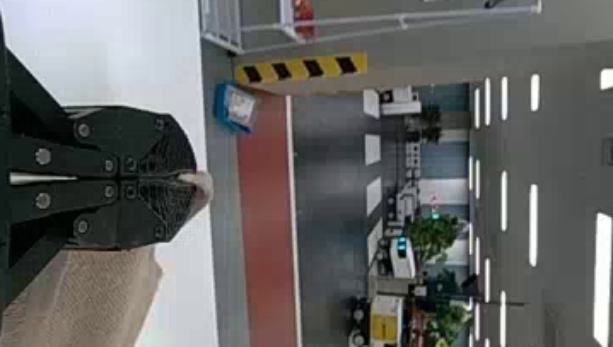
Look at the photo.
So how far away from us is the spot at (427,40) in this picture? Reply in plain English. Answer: The depth of the spot at (427,40) is 1.9 m.
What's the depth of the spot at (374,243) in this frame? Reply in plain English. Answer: From where the picture was taken, the spot at (374,243) is about 7.4 m away.
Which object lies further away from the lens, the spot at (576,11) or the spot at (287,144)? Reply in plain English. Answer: Out of the spot at (576,11) and the spot at (287,144), the one further from the camera is the spot at (287,144).
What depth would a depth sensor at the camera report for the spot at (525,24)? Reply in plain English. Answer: From where the picture was taken, the spot at (525,24) is about 1.7 m away.
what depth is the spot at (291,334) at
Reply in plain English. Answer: The z-distance from the camera to the spot at (291,334) is 3.1 m.
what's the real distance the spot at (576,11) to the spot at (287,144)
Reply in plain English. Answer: The 3D distance between the spot at (576,11) and the spot at (287,144) comes to 2.1 m.
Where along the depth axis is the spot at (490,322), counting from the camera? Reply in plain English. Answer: The range from the camera to the spot at (490,322) is 9.3 m.
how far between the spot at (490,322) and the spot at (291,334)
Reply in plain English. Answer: The actual distance between the spot at (490,322) and the spot at (291,334) is close to 8.3 m.
